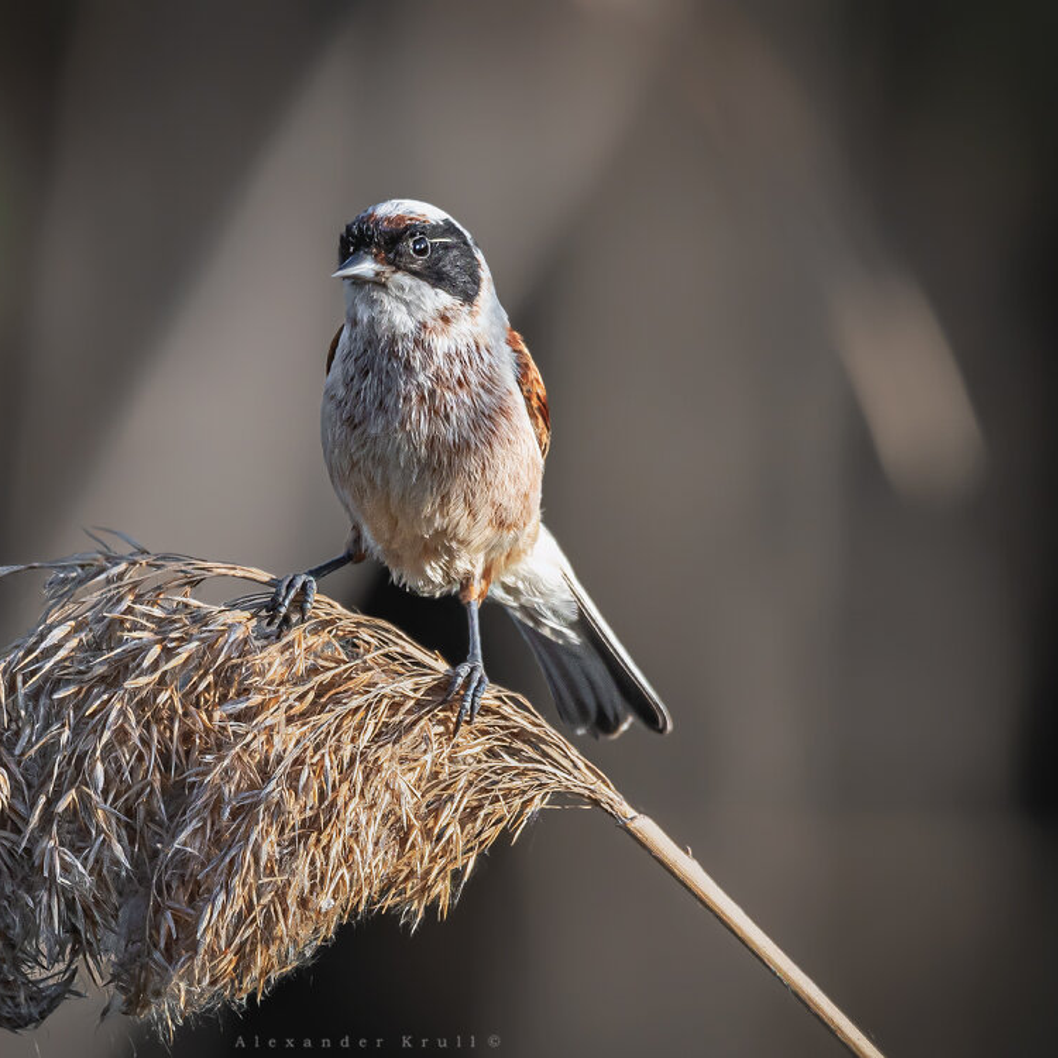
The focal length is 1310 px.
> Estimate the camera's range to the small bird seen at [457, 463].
22.6 centimetres
